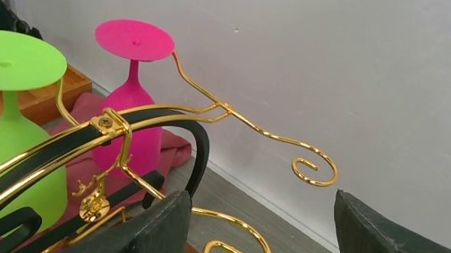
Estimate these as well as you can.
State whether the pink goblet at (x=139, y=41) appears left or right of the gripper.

Going by the photo, left.

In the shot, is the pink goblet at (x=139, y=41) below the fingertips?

No.

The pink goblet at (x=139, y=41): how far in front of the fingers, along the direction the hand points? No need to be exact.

0.23 meters along the approach axis.

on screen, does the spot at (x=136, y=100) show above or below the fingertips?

In the 2D image, the spot at (x=136, y=100) is above the fingertips.

